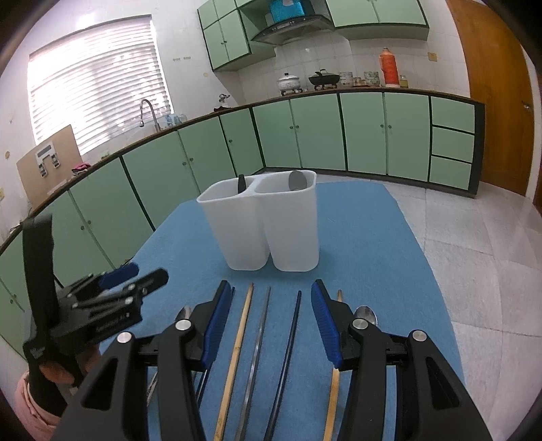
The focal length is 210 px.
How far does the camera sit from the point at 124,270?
21.6cm

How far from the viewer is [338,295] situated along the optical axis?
234 millimetres

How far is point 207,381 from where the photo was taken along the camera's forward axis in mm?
173

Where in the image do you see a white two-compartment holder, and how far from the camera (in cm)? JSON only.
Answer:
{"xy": [267, 224], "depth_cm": 24.4}

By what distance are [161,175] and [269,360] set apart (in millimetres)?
1492

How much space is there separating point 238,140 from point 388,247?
186.6 centimetres

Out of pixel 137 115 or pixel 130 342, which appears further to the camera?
pixel 137 115

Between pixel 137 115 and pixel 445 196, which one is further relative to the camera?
pixel 137 115

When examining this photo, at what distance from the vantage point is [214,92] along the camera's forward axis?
1.996m

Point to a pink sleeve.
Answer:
[30,407]

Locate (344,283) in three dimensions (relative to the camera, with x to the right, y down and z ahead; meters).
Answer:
(0.092, 0.065, 0.248)

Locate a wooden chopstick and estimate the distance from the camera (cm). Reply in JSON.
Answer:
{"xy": [237, 346], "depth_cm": 20.2}

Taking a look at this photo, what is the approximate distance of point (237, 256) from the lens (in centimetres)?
28.9

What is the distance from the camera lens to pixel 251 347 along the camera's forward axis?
20.3cm

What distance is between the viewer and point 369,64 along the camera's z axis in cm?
132.9

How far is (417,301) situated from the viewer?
194mm

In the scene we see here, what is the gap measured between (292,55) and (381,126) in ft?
4.444

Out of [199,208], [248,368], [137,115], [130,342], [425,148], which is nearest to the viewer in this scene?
[130,342]

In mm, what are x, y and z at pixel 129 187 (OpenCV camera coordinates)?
(-967, -303, 1161)

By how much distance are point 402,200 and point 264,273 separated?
4.420ft
